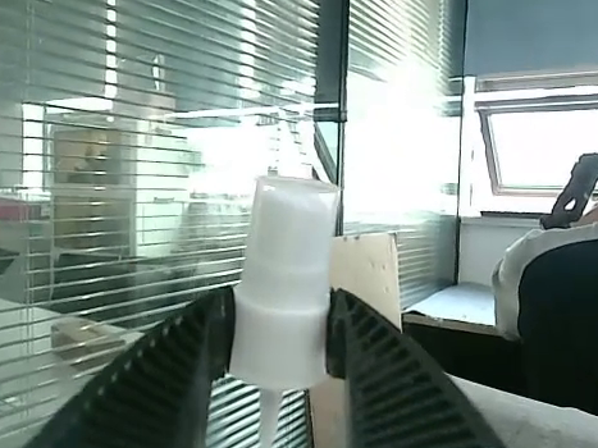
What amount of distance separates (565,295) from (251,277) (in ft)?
2.707

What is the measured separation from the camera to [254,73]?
3.544ft

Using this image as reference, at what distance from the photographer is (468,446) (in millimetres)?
87

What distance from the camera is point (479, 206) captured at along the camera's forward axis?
215.4 centimetres

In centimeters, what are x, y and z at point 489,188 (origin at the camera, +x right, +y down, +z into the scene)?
(70.8, -13.1, 214.3)

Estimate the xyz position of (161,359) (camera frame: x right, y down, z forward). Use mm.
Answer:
(-25, 25, 106)

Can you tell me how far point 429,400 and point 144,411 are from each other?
0.046 meters

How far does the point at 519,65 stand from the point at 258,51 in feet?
4.053

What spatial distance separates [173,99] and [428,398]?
88.2 cm

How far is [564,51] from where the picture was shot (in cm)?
189.8

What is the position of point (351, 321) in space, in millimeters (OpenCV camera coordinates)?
(11, 20, 120)

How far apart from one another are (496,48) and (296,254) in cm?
209.4

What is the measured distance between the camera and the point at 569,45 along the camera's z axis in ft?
6.201

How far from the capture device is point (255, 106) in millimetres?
1092

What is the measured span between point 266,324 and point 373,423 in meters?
0.047

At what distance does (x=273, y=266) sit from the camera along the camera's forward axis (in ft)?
0.432

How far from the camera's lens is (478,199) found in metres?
2.161

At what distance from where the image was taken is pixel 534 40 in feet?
6.384
